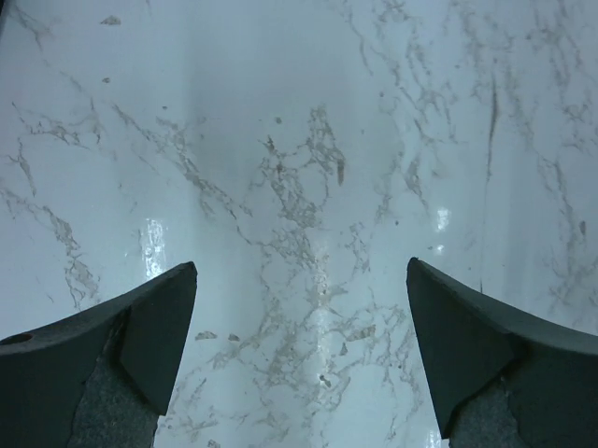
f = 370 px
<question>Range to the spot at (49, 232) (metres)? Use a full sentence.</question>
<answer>Along the camera's viewing axis, the spot at (49, 232) is 0.245 metres out.</answer>
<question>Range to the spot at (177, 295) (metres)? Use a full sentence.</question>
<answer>Along the camera's viewing axis, the spot at (177, 295) is 0.126 metres out.</answer>
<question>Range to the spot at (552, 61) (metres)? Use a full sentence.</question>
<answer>Along the camera's viewing axis, the spot at (552, 61) is 0.319 metres out.</answer>
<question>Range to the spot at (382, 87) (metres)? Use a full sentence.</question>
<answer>Along the camera's viewing axis, the spot at (382, 87) is 0.286 metres out.</answer>
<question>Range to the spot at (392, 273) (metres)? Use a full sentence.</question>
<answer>Along the camera's viewing axis, the spot at (392, 273) is 0.308 metres out.</answer>
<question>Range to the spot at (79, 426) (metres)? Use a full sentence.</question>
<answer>Along the camera's viewing axis, the spot at (79, 426) is 0.074 metres out.</answer>
